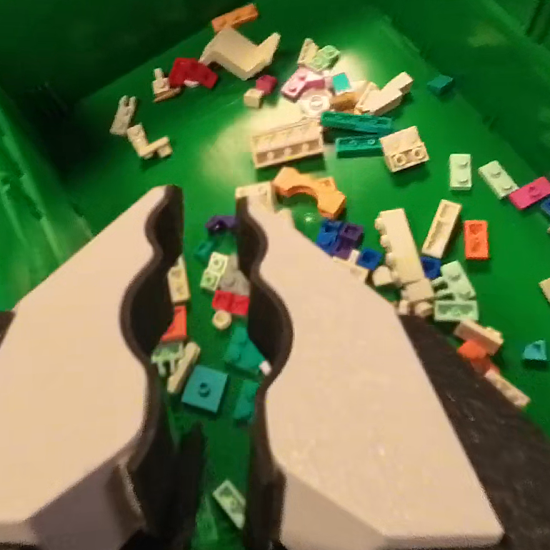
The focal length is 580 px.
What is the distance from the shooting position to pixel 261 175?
0.894 ft

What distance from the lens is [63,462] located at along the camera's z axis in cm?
6.9

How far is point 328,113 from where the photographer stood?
270mm

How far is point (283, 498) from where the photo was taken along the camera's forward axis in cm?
7.2

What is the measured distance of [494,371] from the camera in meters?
0.229

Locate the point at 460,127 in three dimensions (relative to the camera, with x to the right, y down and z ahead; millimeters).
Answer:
(81, -67, 269)

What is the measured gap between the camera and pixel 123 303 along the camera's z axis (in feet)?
0.310

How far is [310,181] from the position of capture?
0.258 m

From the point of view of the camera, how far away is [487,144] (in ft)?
0.871

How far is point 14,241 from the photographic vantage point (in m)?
0.184
